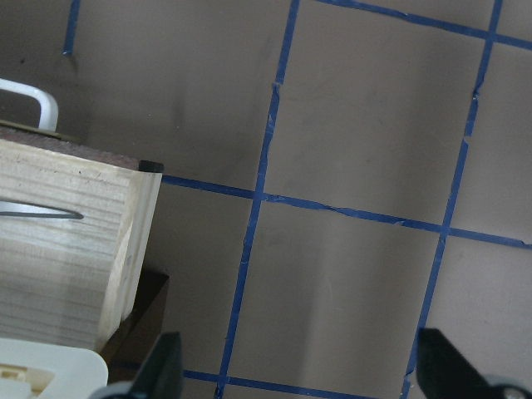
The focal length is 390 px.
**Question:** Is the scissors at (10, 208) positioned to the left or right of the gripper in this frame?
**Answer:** left

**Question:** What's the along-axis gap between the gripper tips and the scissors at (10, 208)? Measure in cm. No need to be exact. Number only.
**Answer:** 18

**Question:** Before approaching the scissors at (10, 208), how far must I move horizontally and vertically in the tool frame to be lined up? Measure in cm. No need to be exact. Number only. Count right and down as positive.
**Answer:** (-24, -3)

